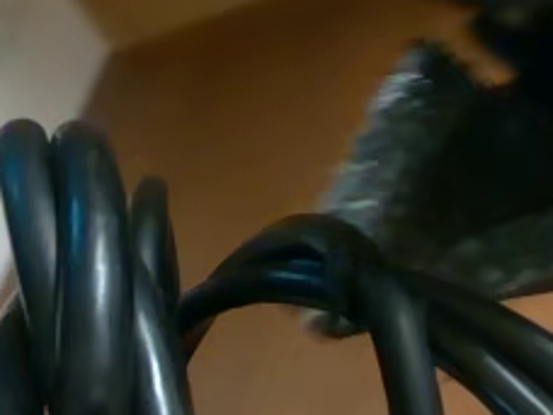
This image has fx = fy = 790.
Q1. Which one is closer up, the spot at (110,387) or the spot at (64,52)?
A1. The spot at (110,387).

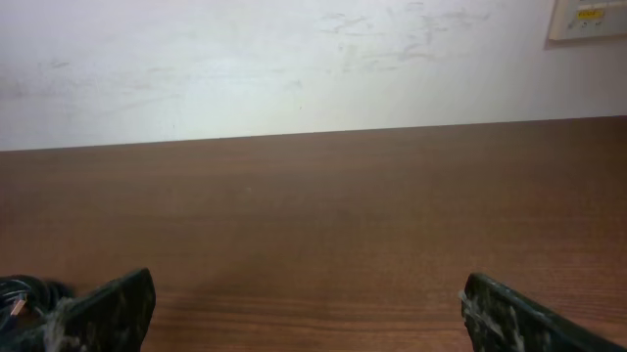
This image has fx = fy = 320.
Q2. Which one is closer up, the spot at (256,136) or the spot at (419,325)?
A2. The spot at (419,325).

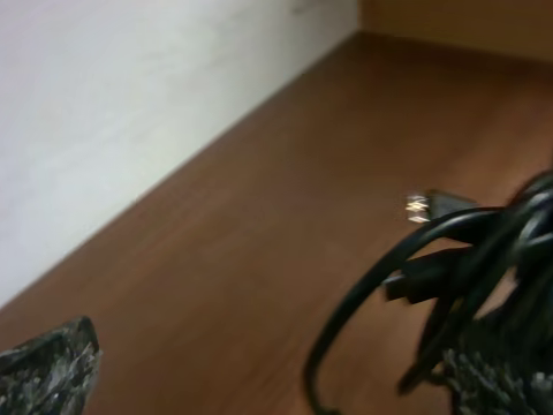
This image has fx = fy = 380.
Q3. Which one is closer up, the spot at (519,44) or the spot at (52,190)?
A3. The spot at (52,190).

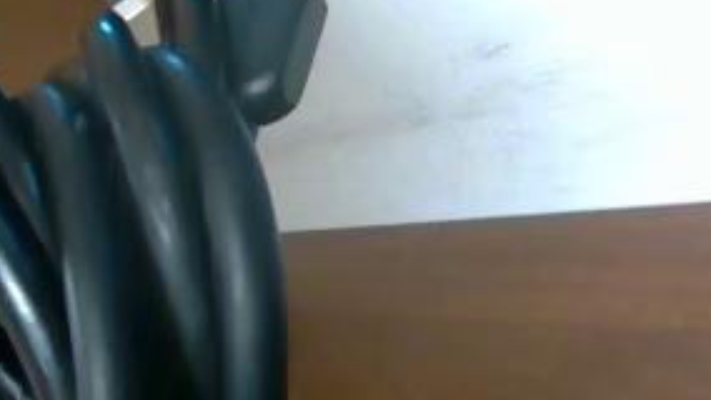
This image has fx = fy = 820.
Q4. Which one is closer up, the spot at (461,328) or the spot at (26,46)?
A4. The spot at (461,328).

